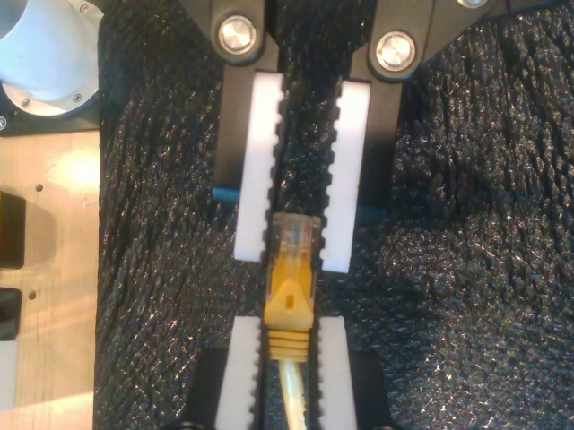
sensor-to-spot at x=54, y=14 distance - 0.504 metres
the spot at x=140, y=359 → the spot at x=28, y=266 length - 0.208 metres
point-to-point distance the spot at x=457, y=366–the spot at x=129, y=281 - 0.249 metres
